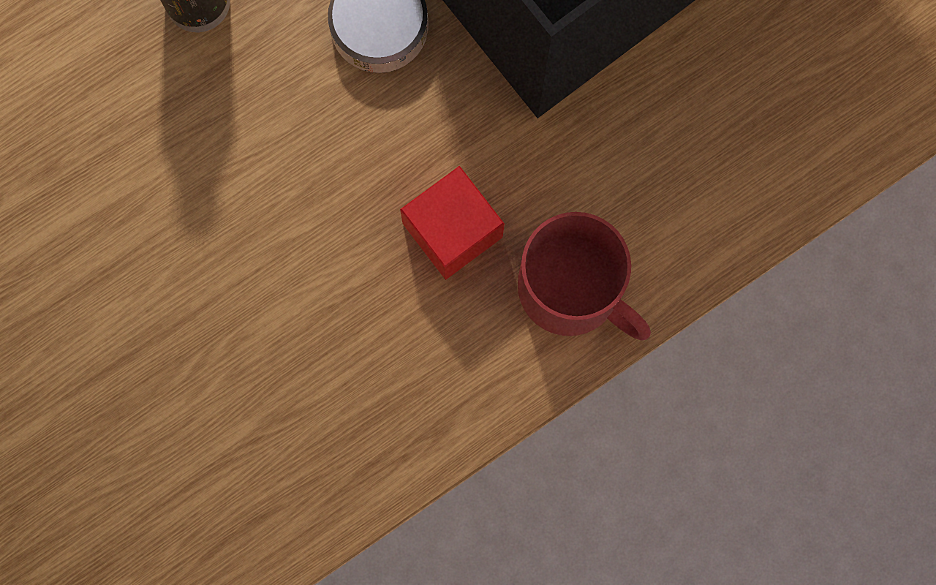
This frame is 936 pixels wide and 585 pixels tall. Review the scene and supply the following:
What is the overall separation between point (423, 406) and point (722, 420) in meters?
1.024

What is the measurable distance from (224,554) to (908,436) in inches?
49.77

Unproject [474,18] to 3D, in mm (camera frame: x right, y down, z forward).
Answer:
(5, -229, 1342)

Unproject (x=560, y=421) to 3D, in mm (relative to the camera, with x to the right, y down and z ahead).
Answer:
(132, 184, 2280)

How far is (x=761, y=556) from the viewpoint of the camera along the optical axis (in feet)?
7.383

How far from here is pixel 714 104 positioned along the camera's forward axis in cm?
138.6

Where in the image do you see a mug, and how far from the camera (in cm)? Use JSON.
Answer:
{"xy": [578, 277], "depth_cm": 135.7}

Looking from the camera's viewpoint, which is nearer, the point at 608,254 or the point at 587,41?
the point at 587,41

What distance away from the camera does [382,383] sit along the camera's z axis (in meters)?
1.345

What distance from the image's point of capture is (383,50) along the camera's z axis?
1.356 m

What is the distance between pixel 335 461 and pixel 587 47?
0.398 metres

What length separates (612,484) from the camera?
226.6 cm

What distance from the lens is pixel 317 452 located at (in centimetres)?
133.6

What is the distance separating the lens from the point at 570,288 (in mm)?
1355

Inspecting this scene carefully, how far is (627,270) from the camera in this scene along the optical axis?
1269 mm

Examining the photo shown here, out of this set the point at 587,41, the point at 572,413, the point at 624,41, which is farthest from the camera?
the point at 572,413

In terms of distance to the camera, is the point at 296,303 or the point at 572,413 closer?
the point at 296,303

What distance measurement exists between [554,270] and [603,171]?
97 mm
